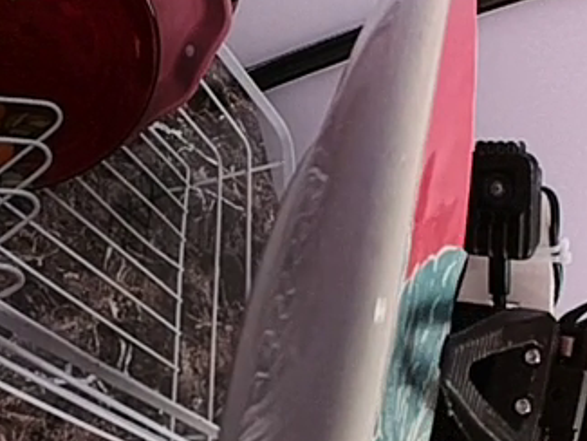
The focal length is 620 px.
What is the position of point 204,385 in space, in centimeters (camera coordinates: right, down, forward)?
(-7.6, 14.2, 51.7)

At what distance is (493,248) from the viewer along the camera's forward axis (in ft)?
0.915

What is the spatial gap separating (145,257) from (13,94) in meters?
0.229

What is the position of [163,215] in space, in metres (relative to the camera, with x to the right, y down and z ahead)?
(-0.115, -0.005, 0.541)

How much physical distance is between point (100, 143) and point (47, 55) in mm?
59

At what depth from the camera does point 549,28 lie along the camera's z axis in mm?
792

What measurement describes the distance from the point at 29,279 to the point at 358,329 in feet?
1.122

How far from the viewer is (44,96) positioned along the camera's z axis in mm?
294

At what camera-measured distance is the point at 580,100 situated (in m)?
0.765

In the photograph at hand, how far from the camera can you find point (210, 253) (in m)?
0.603

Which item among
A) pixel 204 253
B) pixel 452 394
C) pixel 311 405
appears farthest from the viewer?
pixel 204 253

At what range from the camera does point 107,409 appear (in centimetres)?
39.3

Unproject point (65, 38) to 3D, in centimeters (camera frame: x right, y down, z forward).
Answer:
(-10.9, -9.2, 28.3)

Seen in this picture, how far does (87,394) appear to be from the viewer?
1.244 feet

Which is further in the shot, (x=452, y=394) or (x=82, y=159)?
(x=82, y=159)

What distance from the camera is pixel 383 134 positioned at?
0.261 ft

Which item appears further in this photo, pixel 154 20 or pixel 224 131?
pixel 224 131

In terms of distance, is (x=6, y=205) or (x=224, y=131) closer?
(x=6, y=205)

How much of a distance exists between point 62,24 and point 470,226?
0.217 m

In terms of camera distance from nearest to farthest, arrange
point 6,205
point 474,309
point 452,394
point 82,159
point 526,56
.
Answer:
1. point 452,394
2. point 474,309
3. point 82,159
4. point 6,205
5. point 526,56

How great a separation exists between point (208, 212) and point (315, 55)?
0.371m

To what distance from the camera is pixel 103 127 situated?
12.53 inches

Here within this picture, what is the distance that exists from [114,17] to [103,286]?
21.6 centimetres
